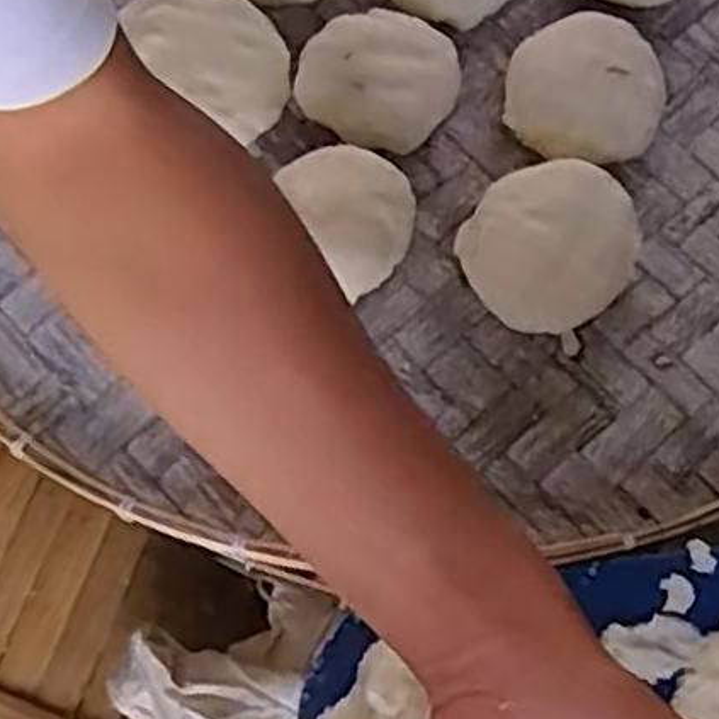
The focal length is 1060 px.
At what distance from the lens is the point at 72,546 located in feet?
2.62

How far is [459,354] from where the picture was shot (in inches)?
22.43

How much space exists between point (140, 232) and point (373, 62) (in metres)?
0.25

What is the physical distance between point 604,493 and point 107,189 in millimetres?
314

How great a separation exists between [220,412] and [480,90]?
0.33 metres

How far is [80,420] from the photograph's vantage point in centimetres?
56.0

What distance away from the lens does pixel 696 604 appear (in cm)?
52.3

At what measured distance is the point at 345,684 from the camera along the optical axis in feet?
1.62

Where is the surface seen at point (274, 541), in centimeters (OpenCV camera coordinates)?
(-4.2, 9.0, 53.5)

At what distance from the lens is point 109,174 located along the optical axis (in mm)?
356

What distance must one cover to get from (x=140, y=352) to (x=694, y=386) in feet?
1.07

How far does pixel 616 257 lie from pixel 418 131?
128 millimetres

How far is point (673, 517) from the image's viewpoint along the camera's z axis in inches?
21.59

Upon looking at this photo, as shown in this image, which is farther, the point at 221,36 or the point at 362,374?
the point at 221,36

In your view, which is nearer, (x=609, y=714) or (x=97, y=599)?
(x=609, y=714)

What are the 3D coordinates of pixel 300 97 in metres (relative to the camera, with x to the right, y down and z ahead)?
(-0.033, -0.147, 0.591)

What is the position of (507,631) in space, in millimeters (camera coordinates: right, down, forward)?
(49, 89, 353)

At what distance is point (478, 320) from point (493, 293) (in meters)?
0.02

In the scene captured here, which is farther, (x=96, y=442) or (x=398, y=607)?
(x=96, y=442)

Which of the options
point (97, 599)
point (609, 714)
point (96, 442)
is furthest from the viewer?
point (97, 599)

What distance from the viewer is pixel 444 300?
1.897 ft

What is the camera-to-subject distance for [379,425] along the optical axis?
0.37 metres

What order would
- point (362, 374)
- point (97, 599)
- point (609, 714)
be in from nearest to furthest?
point (609, 714), point (362, 374), point (97, 599)
